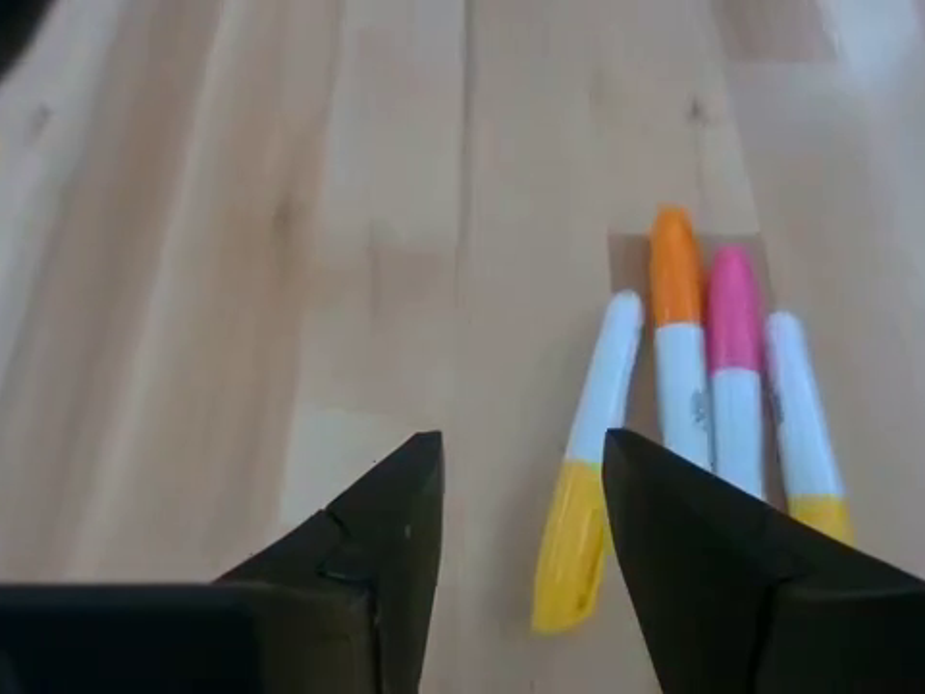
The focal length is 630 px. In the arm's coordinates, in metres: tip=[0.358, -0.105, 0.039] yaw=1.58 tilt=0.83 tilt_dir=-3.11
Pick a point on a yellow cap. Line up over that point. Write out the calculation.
Yellow cap: pixel (573, 542)
Spot straight below the gripper: (519, 522)
Error right in the picture ~ 0.011 m
Error up in the picture ~ -0.006 m
Picture right, in the arm's axes = (cos(yaw), sin(yaw)) = (cos(1.58), sin(1.58)) = (-0.009, 1.000)
Picture up, in the arm's axes = (-sin(yaw), cos(yaw)) = (-1.000, -0.009)
Move = error right * picture right + error up * picture up = 0.011 * (-0.009, 1.000) + (-0.006) * (-1.000, -0.009) = (0.006, 0.011) m
Goal = tip + move = (0.358, -0.105) + (0.006, 0.011) = (0.364, -0.094) m
Length of the move = sqrt(0.006**2 + 0.011**2) = 0.013 m
Already lined up (within 0.02 m)? 0.013 < 0.02, so yes
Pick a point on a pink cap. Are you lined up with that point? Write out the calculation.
Pink cap: pixel (735, 340)
Spot straight below the gripper: (519, 522)
Error right in the picture ~ 0.056 m
Error up in the picture ~ 0.043 m
Picture right, in the arm's axes = (cos(yaw), sin(yaw)) = (cos(1.58), sin(1.58)) = (-0.009, 1.000)
Picture up, in the arm's axes = (-sin(yaw), cos(yaw)) = (-1.000, -0.009)
Move = error right * picture right + error up * picture up = 0.056 * (-0.009, 1.000) + 0.043 * (-1.000, -0.009) = (-0.044, 0.056) m
Goal = tip + move = (0.358, -0.105) + (-0.044, 0.056) = (0.314, -0.049) m
Length of the move = sqrt((-0.044)**2 + 0.056**2) = 0.071 m
Lined up (within 0.02 m)? 0.071 >= 0.02, so no
